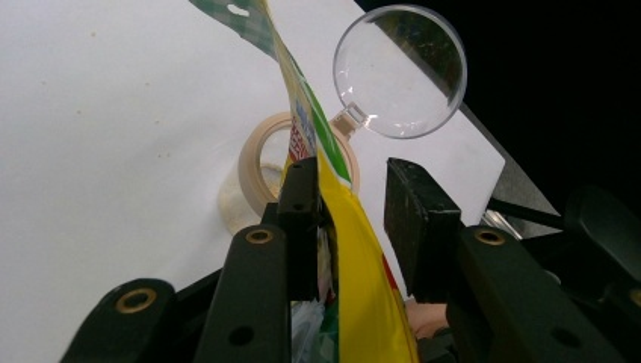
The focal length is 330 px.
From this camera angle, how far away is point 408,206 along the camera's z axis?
0.09 m

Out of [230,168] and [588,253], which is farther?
[588,253]

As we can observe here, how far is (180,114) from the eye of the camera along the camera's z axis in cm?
28.0

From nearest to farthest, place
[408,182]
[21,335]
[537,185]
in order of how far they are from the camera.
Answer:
[408,182]
[21,335]
[537,185]

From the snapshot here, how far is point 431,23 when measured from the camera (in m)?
0.17

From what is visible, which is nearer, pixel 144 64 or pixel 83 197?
pixel 83 197

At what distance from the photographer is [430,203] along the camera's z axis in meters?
0.08

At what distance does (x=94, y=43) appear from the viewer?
10.52 inches

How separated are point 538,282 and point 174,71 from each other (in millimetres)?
308

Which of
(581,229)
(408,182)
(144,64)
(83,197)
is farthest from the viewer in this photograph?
(581,229)

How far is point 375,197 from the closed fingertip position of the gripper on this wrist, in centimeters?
23.5

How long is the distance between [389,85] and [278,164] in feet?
0.44

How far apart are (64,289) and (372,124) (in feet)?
0.74

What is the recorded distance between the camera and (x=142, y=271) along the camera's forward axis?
23.1cm

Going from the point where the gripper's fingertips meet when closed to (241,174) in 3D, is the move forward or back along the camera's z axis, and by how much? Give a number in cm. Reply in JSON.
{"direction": "forward", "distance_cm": 9.0}

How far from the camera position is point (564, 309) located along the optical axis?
0.06 m

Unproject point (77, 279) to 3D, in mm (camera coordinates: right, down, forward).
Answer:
(-159, 64, 213)

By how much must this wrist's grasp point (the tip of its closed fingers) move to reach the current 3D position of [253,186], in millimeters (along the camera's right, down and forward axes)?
(-50, 1, 83)

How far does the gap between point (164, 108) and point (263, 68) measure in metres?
0.11

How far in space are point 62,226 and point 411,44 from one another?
25.2 centimetres

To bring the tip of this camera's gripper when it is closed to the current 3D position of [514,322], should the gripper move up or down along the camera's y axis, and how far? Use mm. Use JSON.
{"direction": "down", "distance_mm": 21}

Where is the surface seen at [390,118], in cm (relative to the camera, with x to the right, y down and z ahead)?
(4.5, -4.1, 21.2)

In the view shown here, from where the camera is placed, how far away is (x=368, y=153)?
356 mm

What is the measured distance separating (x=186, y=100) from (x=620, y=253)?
45.2 centimetres

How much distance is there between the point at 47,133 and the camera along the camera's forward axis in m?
0.23

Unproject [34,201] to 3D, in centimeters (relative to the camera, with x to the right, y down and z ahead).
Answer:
(-19.1, 1.3, 21.6)

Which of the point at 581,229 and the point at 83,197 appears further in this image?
the point at 581,229
